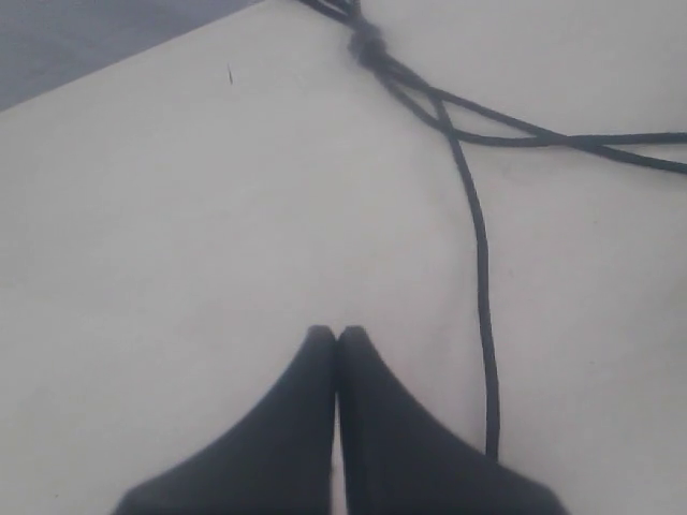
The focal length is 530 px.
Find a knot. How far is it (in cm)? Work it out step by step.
Location: (366, 45)
Edges: (352, 55), (378, 27)
Size in pixels = √((378 - 352)² + (55 - 27)²) = 38 px
True size ≈ 3.4 cm
Distance from the camera = focal length · true size / size in pixels = 530 · 3.4 / 38 = 47.4 cm
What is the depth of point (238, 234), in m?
0.383
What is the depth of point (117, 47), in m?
0.511
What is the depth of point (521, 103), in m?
0.396
